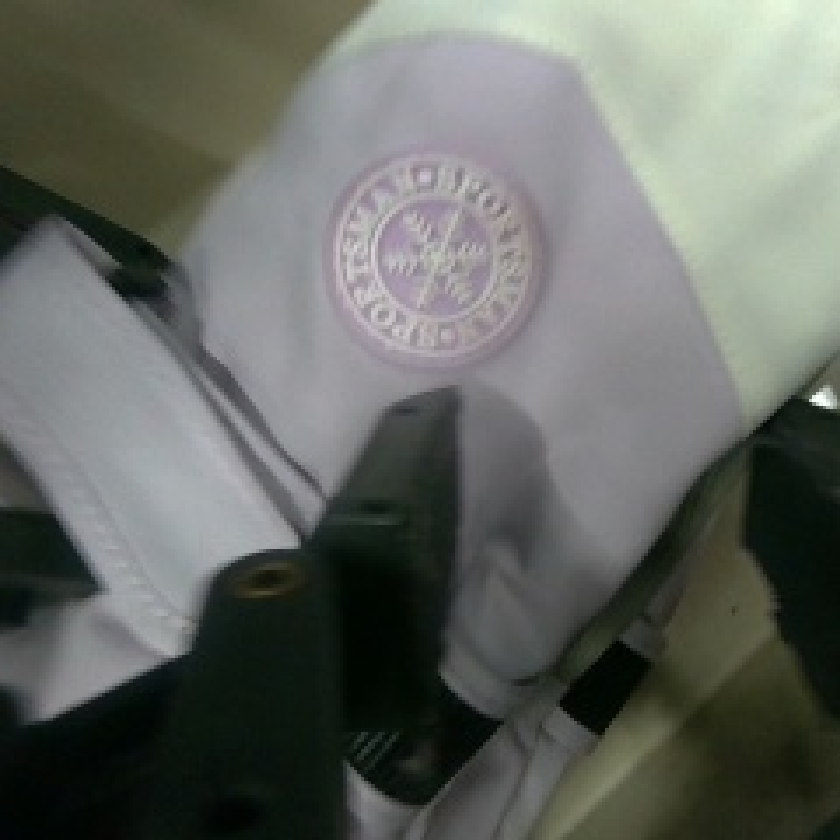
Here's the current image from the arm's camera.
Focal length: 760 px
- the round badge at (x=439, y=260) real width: 2.8cm
